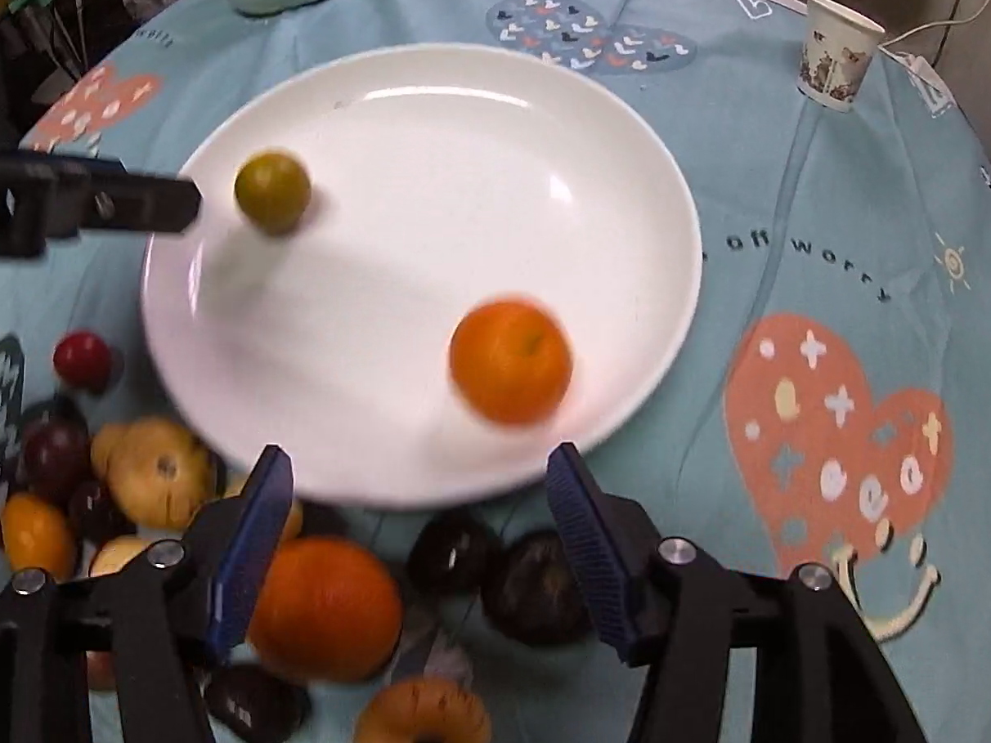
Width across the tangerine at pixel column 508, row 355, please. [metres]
0.044 metres.

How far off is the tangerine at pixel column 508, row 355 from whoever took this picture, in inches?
6.5 inches.

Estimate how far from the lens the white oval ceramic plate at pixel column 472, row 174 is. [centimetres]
25.0 centimetres.

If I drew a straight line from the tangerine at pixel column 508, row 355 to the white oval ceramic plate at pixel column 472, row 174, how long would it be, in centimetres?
12.3 centimetres.

